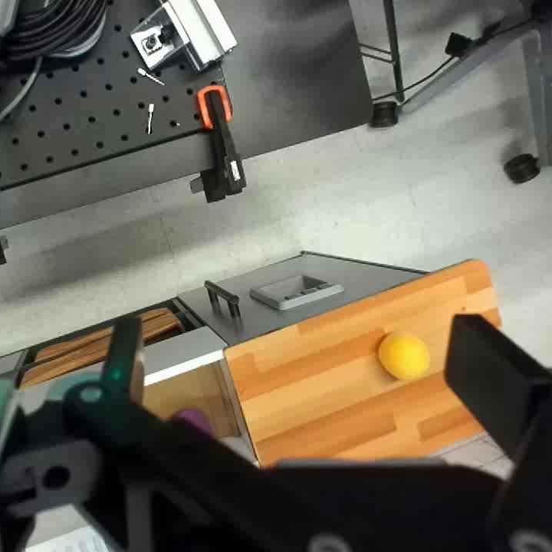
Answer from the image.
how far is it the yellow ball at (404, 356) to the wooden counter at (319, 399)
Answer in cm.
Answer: Approximately 12.3 cm.
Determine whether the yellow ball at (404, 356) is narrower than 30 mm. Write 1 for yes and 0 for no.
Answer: 0
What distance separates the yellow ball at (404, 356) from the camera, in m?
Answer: Approximately 0.712 m.
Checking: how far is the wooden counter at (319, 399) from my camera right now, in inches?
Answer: Approximately 29.3 in.
